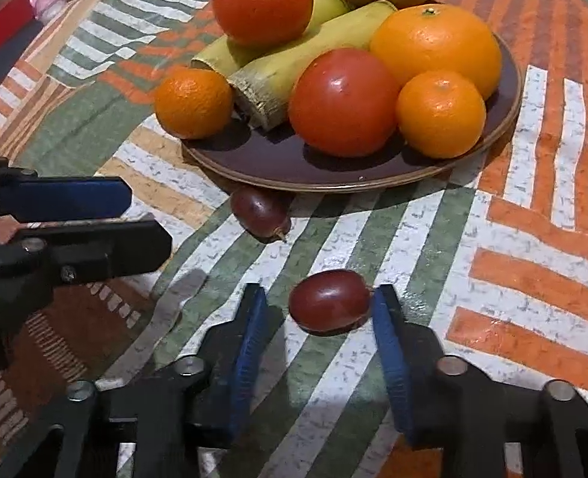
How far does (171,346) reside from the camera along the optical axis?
13.2 centimetres

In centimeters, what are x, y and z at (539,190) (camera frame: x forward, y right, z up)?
(13.3, 10.4, 1.9)

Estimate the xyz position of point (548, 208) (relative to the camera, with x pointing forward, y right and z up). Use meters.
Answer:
(0.128, 0.105, 0.011)

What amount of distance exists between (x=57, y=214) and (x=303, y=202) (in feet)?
0.343

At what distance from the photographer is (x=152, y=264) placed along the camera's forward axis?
12.0cm

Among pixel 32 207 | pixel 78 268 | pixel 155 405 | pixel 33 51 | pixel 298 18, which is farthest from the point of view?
pixel 33 51

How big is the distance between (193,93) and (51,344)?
127 mm

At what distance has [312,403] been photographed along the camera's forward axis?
0.370 feet

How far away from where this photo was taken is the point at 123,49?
280mm

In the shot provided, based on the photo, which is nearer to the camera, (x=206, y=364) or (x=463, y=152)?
(x=206, y=364)

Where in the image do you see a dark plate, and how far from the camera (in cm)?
(507, 91), 14.6 cm

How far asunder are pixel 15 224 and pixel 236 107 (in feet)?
0.523

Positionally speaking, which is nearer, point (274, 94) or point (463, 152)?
point (463, 152)

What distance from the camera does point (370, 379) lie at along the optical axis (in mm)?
112

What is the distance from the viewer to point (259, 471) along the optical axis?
9.8cm

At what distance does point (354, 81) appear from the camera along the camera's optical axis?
0.129m

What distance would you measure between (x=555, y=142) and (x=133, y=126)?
238 millimetres

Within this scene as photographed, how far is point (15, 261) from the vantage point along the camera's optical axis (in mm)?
74
